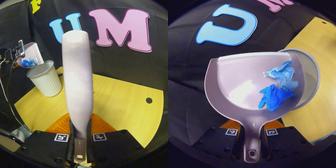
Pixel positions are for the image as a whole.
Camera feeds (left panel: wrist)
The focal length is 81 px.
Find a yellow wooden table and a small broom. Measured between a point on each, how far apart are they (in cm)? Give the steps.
Yellow wooden table: at (123, 112), depth ≈ 35.3 cm
Small broom: at (77, 81), depth ≈ 9.6 cm
Offset in the image plane ≈ 31.4 cm
Depth offset = 35.3 - 9.6 = 25.7 cm
Straight-line distance = sqrt(offset in the image plane^2 + depth offset^2) = sqrt(31.4^2 + 25.7^2) = 40.6 cm
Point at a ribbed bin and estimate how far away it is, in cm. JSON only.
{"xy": [45, 79], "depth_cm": 46.2}
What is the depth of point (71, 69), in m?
0.097
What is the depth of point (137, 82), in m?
0.472
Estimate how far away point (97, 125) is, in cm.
9.2
